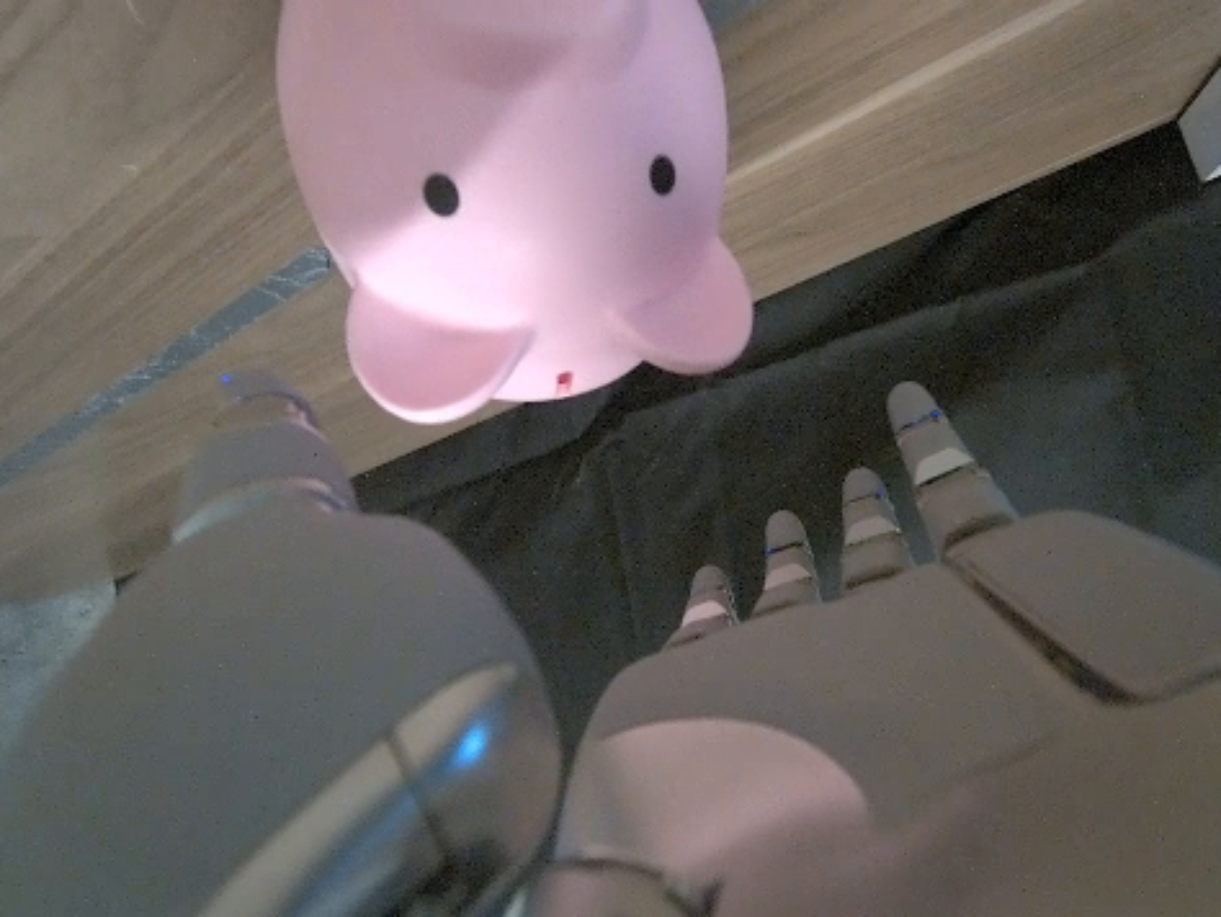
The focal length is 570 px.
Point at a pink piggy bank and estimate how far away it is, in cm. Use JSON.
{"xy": [506, 124], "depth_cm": 11.5}
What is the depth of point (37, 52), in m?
0.160
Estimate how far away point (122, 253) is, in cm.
23.6
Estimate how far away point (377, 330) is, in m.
0.132
